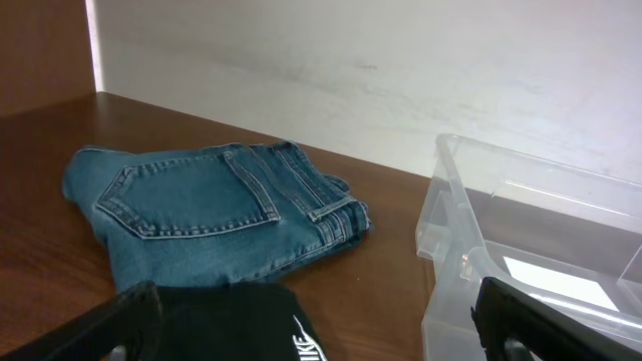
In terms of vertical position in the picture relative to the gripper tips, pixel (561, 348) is further down.
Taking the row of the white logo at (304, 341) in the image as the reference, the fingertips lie above it.
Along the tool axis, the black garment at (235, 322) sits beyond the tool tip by 101 millimeters.
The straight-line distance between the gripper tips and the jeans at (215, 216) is 239 millimeters.
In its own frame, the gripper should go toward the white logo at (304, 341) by 13 millimeters to the left and 140 millimeters down.
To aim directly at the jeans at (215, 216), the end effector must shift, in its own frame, down.
